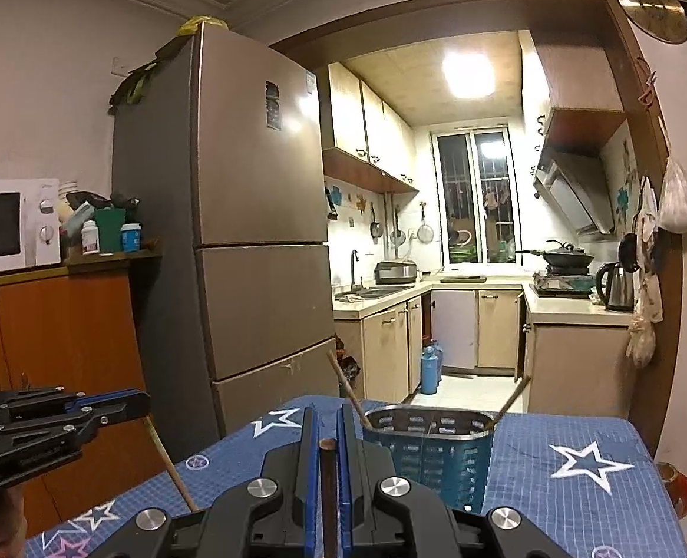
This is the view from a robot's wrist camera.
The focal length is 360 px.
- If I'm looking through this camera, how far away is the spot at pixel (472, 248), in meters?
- 3.398 m.
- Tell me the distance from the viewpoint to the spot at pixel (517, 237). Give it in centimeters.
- 315.5 cm.
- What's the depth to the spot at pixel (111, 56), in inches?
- 43.3 in.
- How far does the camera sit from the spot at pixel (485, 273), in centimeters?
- 323.6 cm.
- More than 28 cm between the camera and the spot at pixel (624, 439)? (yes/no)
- Yes.
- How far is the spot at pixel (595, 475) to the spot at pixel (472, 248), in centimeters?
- 319.3 cm.
